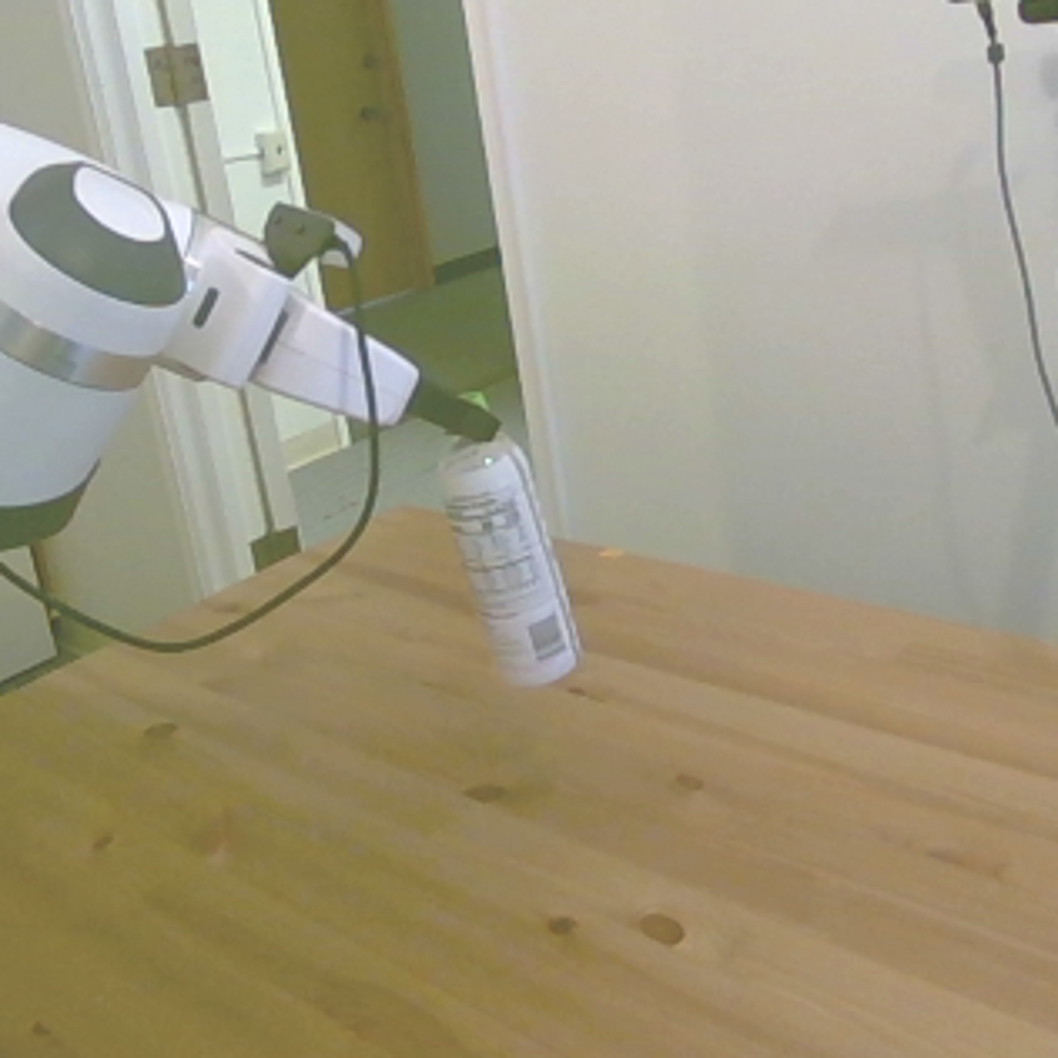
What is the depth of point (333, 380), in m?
0.683
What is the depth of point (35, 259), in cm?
57.3
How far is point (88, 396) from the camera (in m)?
0.602
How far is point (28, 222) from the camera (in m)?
0.580
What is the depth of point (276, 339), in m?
0.680
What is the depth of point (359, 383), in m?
0.688
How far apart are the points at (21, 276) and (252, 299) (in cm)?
12.0
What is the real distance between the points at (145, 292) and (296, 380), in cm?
10.3
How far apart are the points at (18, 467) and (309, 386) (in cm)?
14.3
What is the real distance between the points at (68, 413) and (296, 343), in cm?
11.9
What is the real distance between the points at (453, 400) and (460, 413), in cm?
1.1
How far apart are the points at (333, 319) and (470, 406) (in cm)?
15.0
